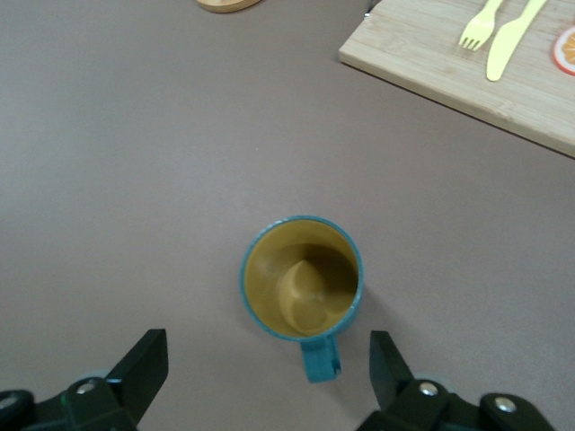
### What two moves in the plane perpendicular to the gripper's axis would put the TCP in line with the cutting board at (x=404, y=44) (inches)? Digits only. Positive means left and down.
-5.3, -9.2

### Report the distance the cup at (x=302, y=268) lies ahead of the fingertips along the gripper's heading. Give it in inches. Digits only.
6.4

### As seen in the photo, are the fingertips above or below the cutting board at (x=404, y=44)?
below

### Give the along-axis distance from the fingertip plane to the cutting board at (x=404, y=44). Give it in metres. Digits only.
0.235

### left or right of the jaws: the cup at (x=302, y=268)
right

